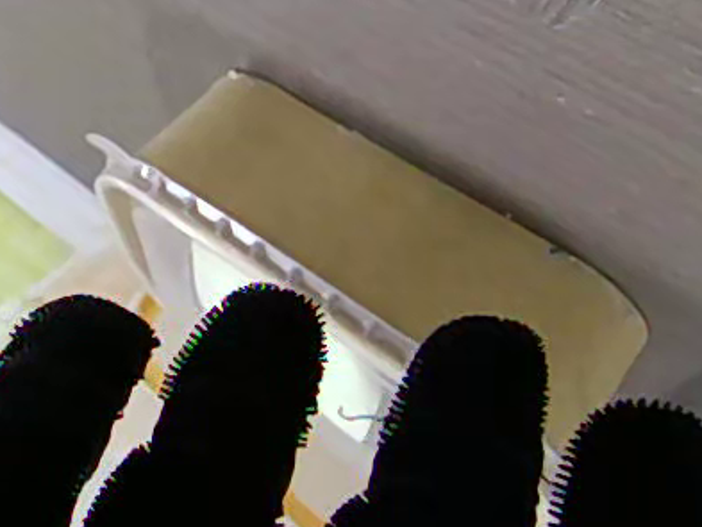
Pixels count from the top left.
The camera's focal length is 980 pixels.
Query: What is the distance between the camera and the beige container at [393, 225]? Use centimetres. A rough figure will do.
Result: 30 cm
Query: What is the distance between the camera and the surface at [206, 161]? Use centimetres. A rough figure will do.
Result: 30 cm
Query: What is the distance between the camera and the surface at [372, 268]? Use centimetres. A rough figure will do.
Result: 29 cm
